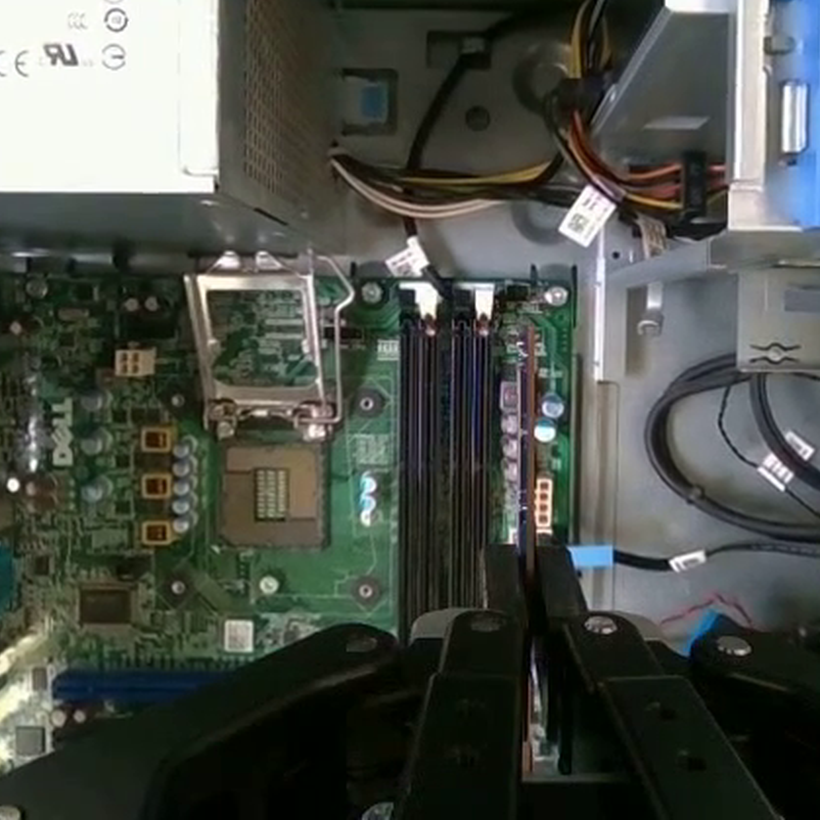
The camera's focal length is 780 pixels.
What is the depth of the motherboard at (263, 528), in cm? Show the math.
True span ≈ 22.5 cm
Edge pixels: (6, 528), (572, 528)
Apparent span = 572 - 6 = 566 px
Distance from the camera = focal length * true span / apparent span = 780 * 22.5 / 566 = 31.0 cm
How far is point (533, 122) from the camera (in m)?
0.308
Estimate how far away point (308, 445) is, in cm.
30.3
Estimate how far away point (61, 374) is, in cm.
30.3
